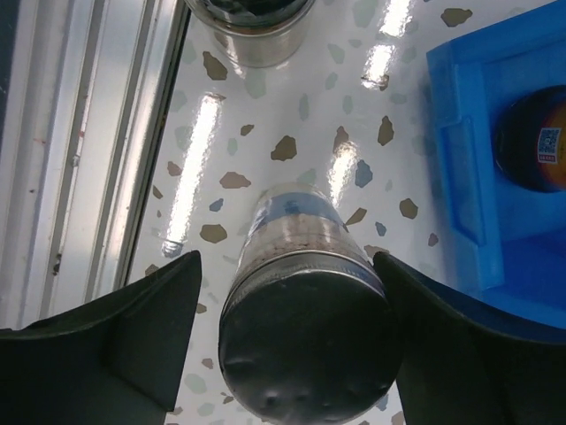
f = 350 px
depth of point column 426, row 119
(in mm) Its depth is about 234 millimeters.
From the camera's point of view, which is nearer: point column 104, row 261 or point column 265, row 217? Closer: point column 265, row 217
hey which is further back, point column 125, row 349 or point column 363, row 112 Point column 363, row 112 sits farther back.
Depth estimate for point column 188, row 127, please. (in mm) Point column 188, row 127 sits about 231 millimeters away.
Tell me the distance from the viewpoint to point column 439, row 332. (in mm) I'd say 77 millimeters.
